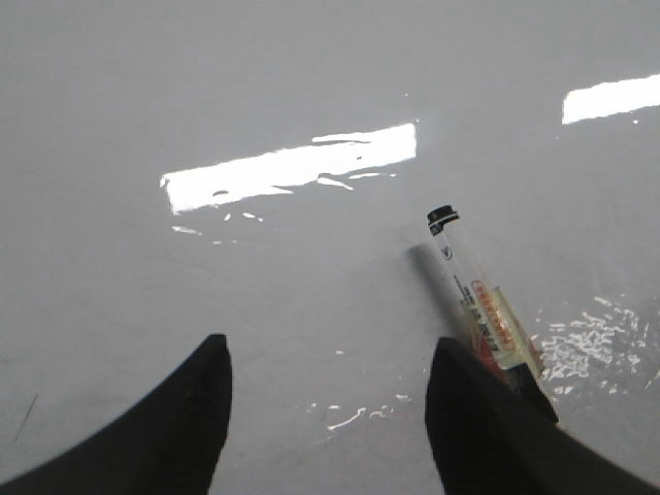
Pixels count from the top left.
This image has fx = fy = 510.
The fingertips would draw even with the marker seen at <469, 294> after a forward move of 112 millimeters.
Centering the tool tip on the marker seen at <469, 294> calls for a sideways translation of 67 millimeters right.
